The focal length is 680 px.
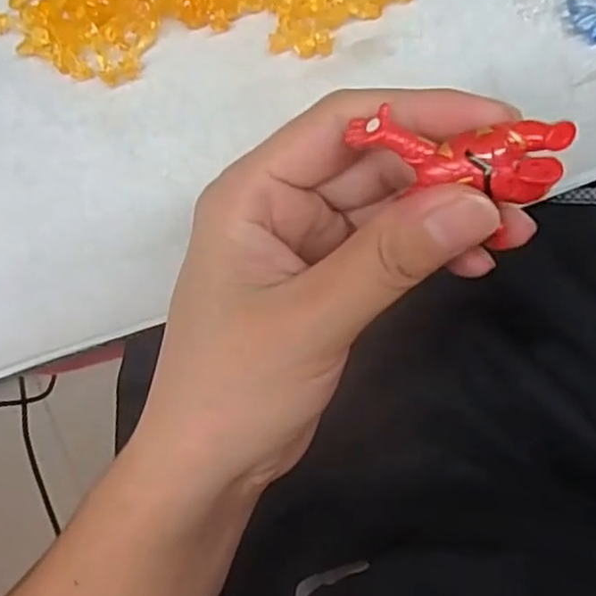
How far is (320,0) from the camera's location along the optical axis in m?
0.213

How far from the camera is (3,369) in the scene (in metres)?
0.248

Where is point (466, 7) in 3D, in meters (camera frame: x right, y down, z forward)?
(0.054, -0.094, 0.216)

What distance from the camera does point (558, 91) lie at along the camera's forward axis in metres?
0.217

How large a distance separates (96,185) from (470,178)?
0.136 meters

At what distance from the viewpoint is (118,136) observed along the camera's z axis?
0.232 meters

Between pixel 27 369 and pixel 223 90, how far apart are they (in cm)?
12.3

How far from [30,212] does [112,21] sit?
0.072 metres

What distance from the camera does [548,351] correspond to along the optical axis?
13.24 inches

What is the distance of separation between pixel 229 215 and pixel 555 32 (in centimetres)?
12.7

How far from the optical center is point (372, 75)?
22.2 centimetres

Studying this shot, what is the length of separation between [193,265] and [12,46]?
121 millimetres

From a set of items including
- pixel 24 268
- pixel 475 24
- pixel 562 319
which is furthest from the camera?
pixel 562 319

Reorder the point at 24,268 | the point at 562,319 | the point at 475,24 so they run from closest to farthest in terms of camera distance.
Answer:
the point at 475,24 < the point at 24,268 < the point at 562,319

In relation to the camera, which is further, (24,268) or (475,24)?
(24,268)

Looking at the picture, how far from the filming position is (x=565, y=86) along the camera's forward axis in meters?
0.217

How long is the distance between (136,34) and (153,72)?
0.013m

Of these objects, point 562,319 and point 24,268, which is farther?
point 562,319

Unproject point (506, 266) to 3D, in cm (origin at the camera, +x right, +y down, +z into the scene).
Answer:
(10.1, -1.7, 33.8)

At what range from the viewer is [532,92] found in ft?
0.713

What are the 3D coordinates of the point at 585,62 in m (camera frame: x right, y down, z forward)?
(0.091, -0.076, 0.216)

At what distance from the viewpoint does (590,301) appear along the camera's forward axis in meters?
0.336
